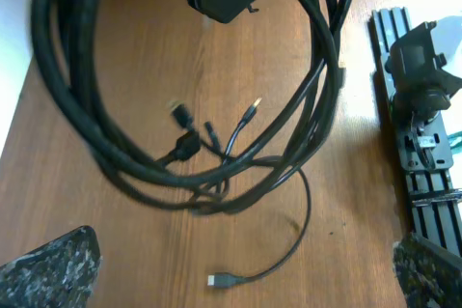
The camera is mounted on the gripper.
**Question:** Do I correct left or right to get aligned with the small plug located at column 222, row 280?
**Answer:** Left, as far as I can tell.

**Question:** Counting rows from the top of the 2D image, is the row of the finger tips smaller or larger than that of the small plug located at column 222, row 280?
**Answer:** The row number is smaller for the finger tips.

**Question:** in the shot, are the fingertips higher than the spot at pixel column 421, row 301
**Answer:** Yes.

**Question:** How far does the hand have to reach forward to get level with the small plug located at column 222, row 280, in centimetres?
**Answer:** Still 24.3 centimetres.

